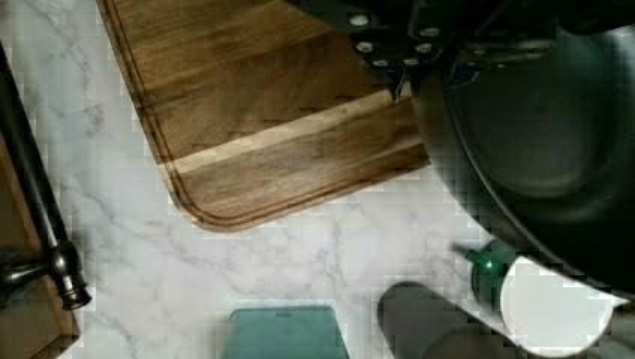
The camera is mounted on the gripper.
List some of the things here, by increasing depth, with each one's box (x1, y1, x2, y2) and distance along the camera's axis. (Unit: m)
white round lid: [500, 257, 617, 358], 0.421 m
green container: [220, 305, 349, 359], 0.428 m
wooden cutting board: [97, 0, 428, 232], 0.462 m

